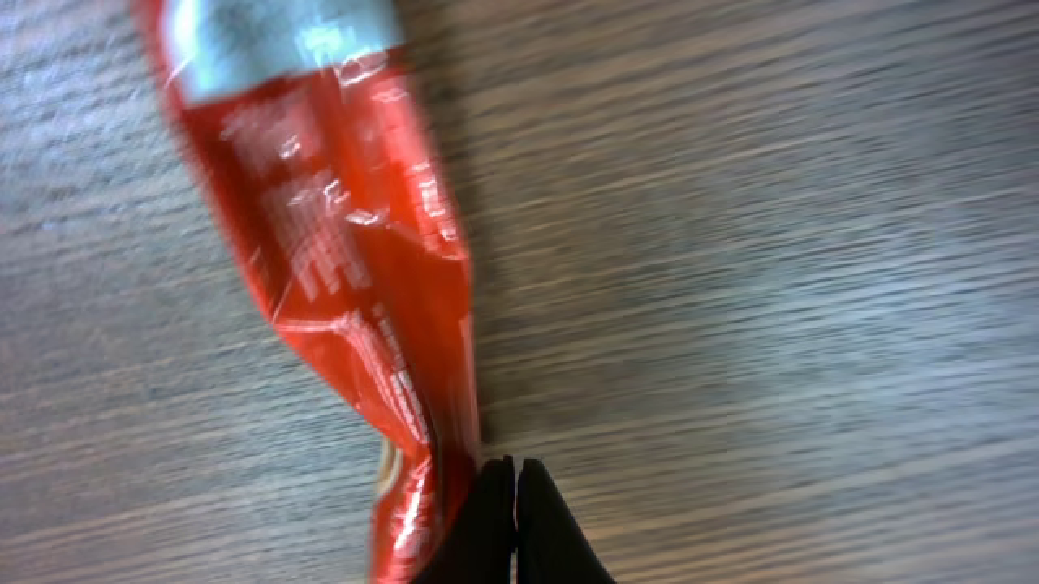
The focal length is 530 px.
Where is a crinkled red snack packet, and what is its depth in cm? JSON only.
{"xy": [283, 78], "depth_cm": 7.7}
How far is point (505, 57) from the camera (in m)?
0.078
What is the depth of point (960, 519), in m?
0.120
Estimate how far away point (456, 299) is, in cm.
9.1
